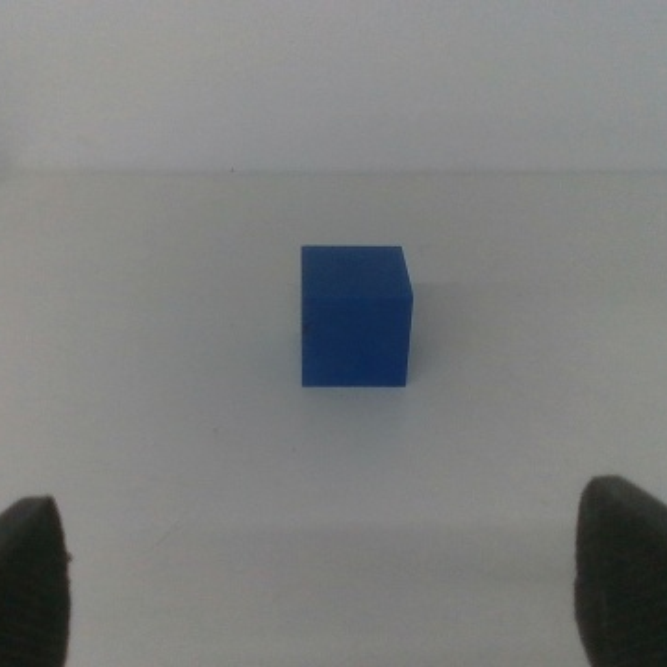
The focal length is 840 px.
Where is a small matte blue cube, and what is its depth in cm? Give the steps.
Pixel: (358, 289)
Endpoints: (357, 247), (357, 386)
Apparent span = 386 − 247 = 139 px
Actual span ≈ 6.6 cm
Distance = focal length × actual span / apparent span = 840 × 6.6 / 139 = 39.9 cm
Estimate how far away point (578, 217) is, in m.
0.566
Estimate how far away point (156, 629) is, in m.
0.284
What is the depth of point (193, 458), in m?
0.357
